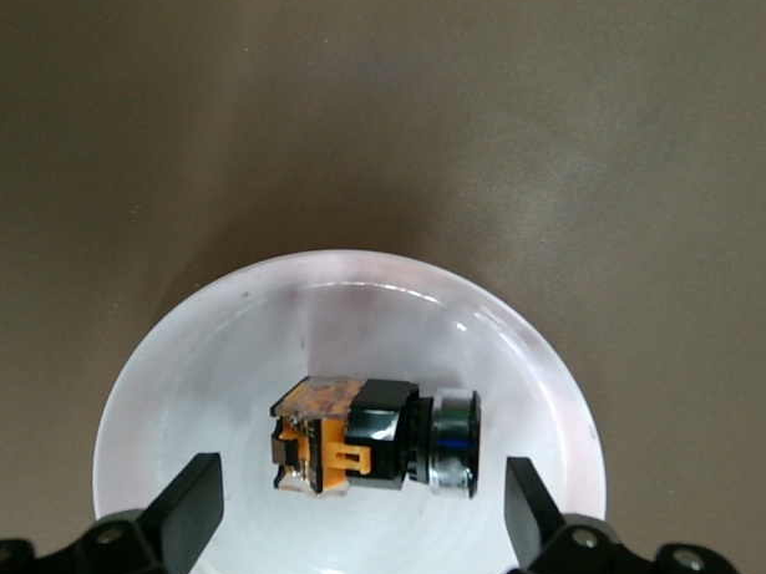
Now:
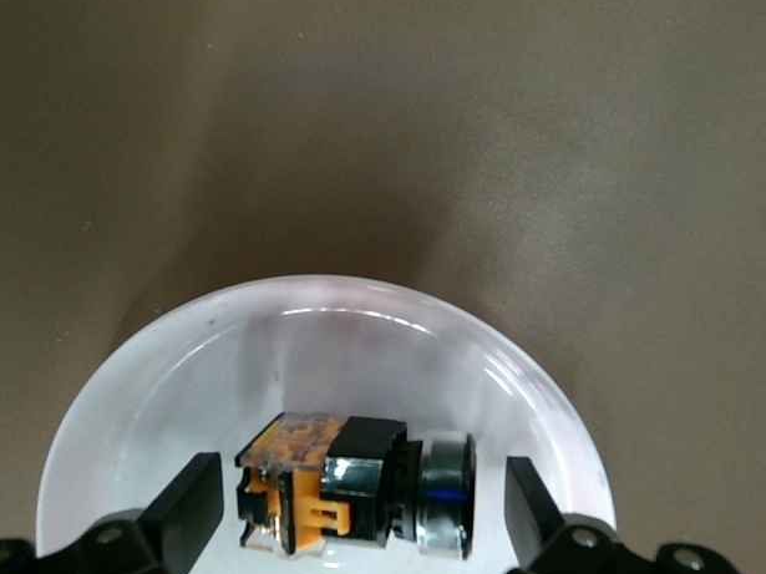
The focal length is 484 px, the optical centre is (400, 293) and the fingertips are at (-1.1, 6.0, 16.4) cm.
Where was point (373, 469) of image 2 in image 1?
[390, 420]
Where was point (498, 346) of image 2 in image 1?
[501, 314]
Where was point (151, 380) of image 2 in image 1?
[191, 347]
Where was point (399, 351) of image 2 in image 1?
[412, 319]
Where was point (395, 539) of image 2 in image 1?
[410, 481]
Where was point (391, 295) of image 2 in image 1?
[406, 269]
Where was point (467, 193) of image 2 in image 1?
[473, 180]
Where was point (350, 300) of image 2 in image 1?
[368, 274]
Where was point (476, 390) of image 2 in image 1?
[482, 353]
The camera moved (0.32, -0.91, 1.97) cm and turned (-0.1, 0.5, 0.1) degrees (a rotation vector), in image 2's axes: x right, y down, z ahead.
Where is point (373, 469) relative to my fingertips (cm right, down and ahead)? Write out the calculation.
In image 1: (390, 420)
Lens distortion: small
Corrected for the turn = (390, 420) rotated by (0.1, -0.5, -0.1) degrees = (386, 419)
Parallax in y = 419 - 469 = -50 px
Pixels from centre = 419 - 293 = 126 px
Depth = (focal length * move down - pixels from centre * move ahead) / parallax = (484 * (-0.91) - 126 * 1.97) / (-50) = (-440.44 - 248.22) / (-50) = -688.66 / (-50) = 13.8 cm
Right of the camera = (x - centre x) * depth / focal length = (373 - 400) * 13.8 / 484 = -0.8 cm
Down from the camera = (y - centre y) * depth / focal length = (469 - 293) * 13.8 / 484 = 5.0 cm
Offset = (right, down, depth) - fingertips = (-0.8, 5.0, 13.8) - (-1.1, 6.0, 16.4) = (0.3, -1.0, -2.6) cm
Between the fingers? maybe
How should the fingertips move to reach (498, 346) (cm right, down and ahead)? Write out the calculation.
In image 1: (501, 314)
Lens distortion: small
Corrected for the turn = (501, 314) rotated by (0.1, -0.5, -0.1) degrees = (497, 313)
Parallax in y = 313 - 346 = -33 px
Pixels from centre = 313 - 293 = 20 px
Depth = (focal length * move down - pixels from centre * move ahead) / parallax = (484 * (-0.91) - 20 * 1.97) / (-33) = (-440.44 - 39.4) / (-33) = -479.84 / (-33) = 14.5 cm
Right of the camera = (x - centre x) * depth / focal length = (498 - 400) * 14.5 / 484 = 2.9 cm
Down from the camera = (y - centre y) * depth / focal length = (346 - 293) * 14.5 / 484 = 1.6 cm
Offset = (right, down, depth) - fingertips = (2.9, 1.6, 14.5) - (-1.1, 6.0, 16.4) = (4.0, -4.4, -1.9) cm
Between the fingers? no
